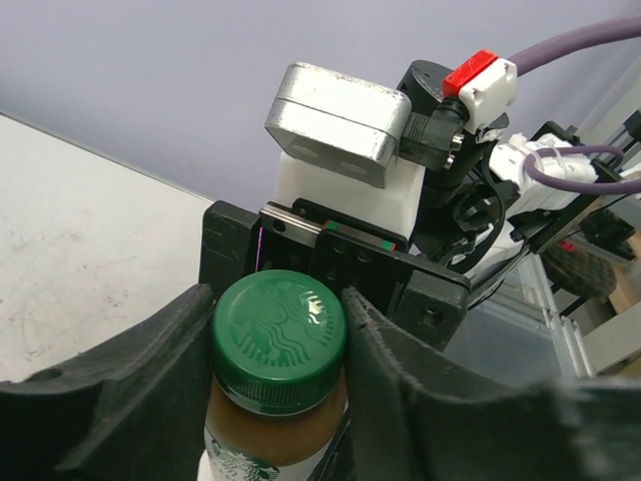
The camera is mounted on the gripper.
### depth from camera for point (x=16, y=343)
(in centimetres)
The camera is 47 cm from point (x=16, y=343).

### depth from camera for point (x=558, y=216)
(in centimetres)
The camera is 47 cm from point (x=558, y=216).

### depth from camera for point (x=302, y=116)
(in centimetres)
The camera is 14 cm from point (x=302, y=116).

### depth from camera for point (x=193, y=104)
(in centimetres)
The camera is 70 cm from point (x=193, y=104).

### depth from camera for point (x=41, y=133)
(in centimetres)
The camera is 70 cm from point (x=41, y=133).

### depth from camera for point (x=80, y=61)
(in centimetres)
The camera is 67 cm from point (x=80, y=61).

